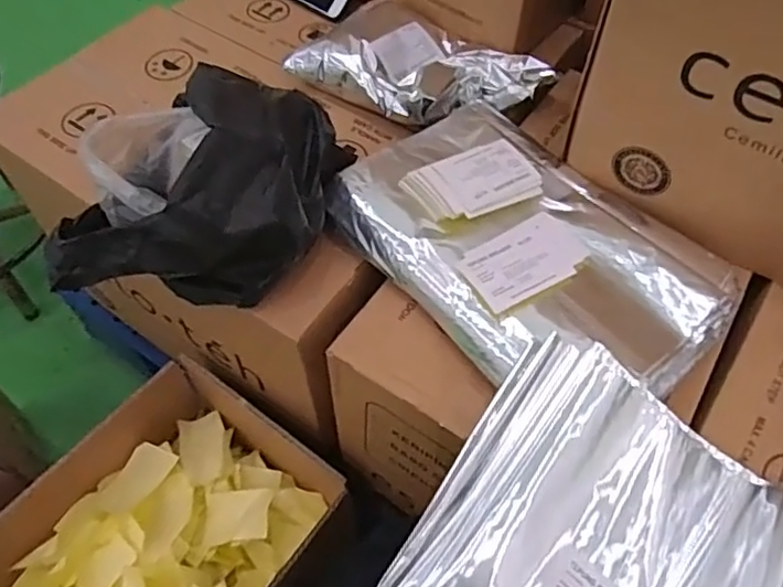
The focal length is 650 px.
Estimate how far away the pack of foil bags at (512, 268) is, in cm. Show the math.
Edges: (352, 164), (682, 379)
True size ~ 33.6 cm
Apparent size = sqrt((682 - 352)**2 + (379 - 164)**2) = 394 px
Distance = focal length * true size / apparent size = 650 * 33.6 / 394 = 55.4 cm
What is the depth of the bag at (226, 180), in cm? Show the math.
Edges: (245, 75), (55, 291)
True size ~ 23.4 cm
Apparent size = sqrt((245 - 55)**2 + (291 - 75)**2) = 288 px
Distance = focal length * true size / apparent size = 650 * 23.4 / 288 = 52.8 cm
